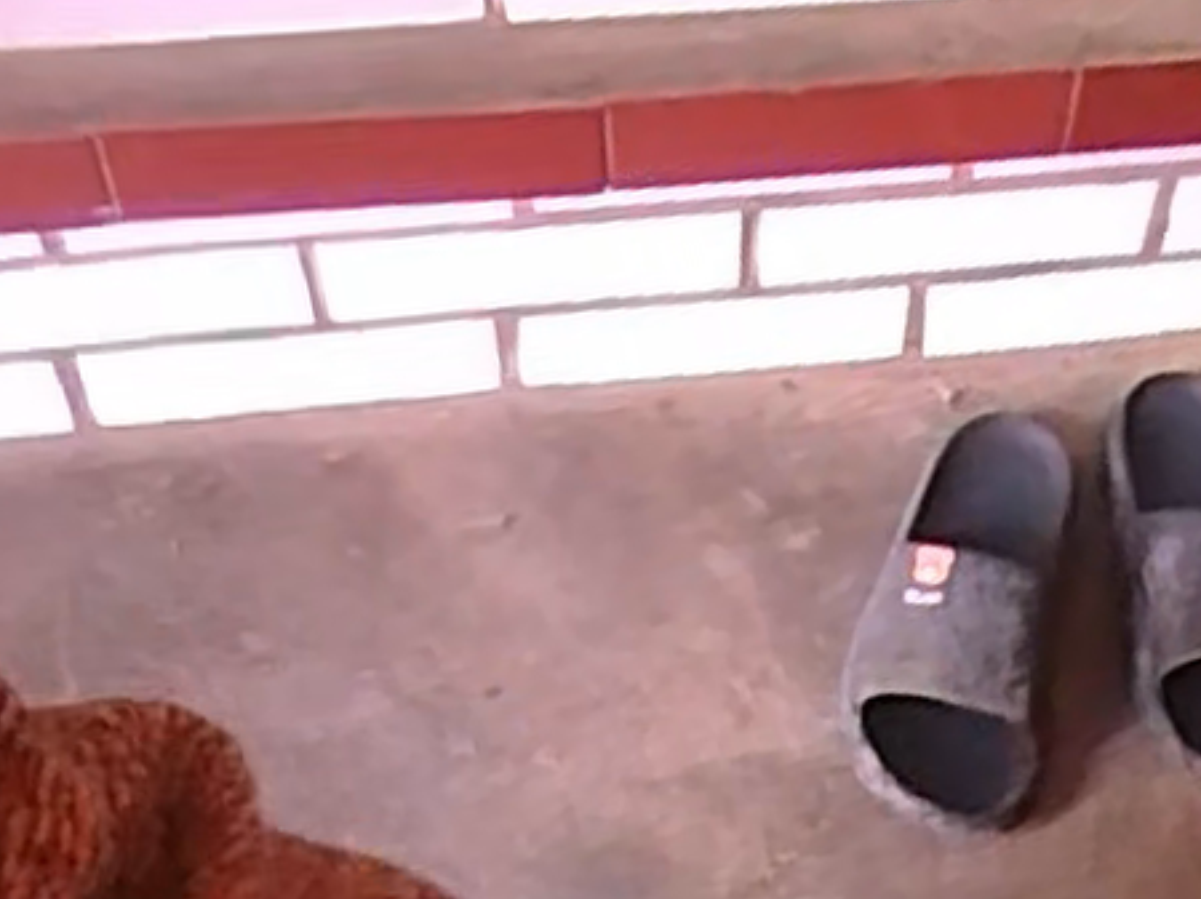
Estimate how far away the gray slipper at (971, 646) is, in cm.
103.1
